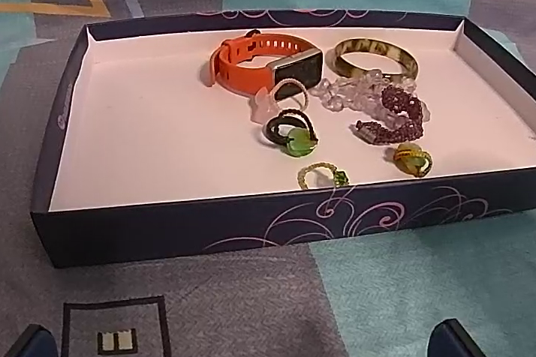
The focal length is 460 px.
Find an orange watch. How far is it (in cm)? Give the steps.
Location: (302, 63)
Edges: (209, 62), (323, 62)
Apparent size = 323 − 209 = 114 px
Actual size ≈ 7.0 cm
Distance = focal length × actual size ÷ apparent size = 460 × 7.0 ÷ 114 = 28.2 cm
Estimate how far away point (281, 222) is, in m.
0.181
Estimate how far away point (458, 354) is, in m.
0.092
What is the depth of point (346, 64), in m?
0.289
